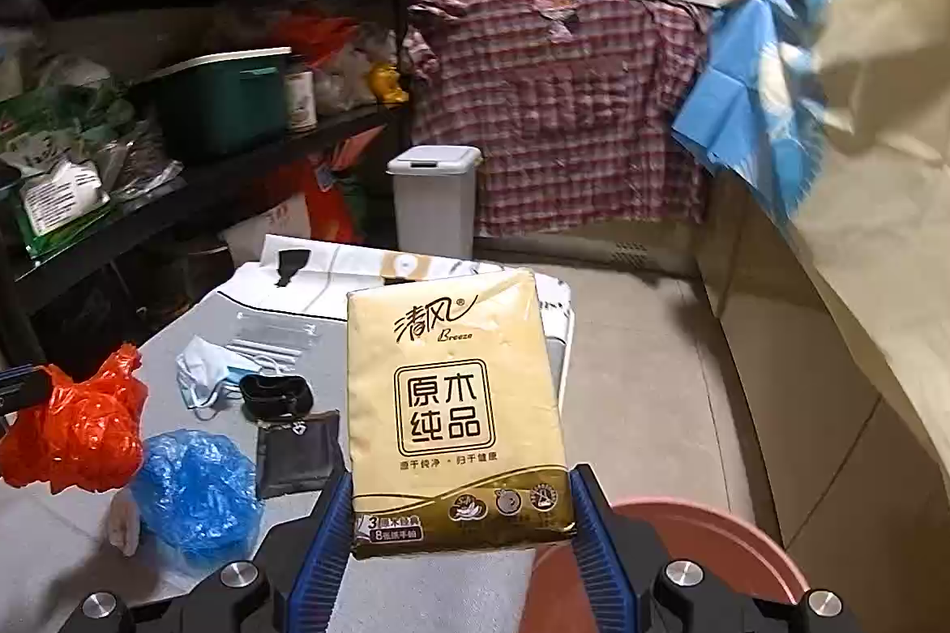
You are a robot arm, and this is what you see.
Input: If a cloth were dragged sideways across the view toward the right, which would be the final one it met, the gold tissue pack or the face mask?
Output: the gold tissue pack
Input: For a viewer looking at a mirror reflection of this photo, which item sits on the left-hand side, the gold tissue pack or the black pouch?
Output: the gold tissue pack
